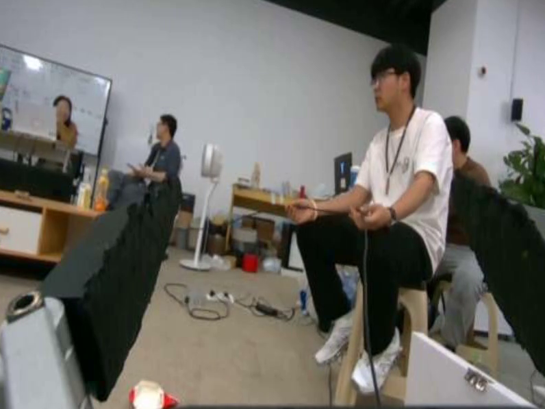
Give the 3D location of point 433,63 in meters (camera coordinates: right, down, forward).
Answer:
(2.390, -1.567, 4.706)

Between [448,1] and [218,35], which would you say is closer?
[448,1]

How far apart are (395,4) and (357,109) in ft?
4.929

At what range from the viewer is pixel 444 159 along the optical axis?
1.313 metres

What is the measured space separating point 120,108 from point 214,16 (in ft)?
5.942

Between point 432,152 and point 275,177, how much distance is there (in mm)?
4132

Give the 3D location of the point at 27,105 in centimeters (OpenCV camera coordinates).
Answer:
(-234.0, -71.6, 329.1)

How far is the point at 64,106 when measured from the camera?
3.876 m

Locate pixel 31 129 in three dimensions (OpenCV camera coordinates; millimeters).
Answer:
(-2275, -535, 3267)

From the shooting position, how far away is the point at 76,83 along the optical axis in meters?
4.948

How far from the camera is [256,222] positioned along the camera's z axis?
16.395 ft

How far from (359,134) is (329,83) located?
0.817 m

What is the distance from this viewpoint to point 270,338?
2076mm

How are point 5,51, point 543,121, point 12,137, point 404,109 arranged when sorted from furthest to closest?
point 5,51, point 543,121, point 12,137, point 404,109

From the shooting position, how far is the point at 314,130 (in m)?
5.479

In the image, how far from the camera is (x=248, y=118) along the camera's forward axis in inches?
210.98

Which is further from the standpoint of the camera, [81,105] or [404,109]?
[81,105]

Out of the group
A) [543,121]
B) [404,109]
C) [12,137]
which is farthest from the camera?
[543,121]

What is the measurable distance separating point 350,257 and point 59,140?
10.717 feet

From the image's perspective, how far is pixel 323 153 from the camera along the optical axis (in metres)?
5.491

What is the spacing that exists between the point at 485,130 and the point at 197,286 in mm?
3624

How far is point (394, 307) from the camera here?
1.257m
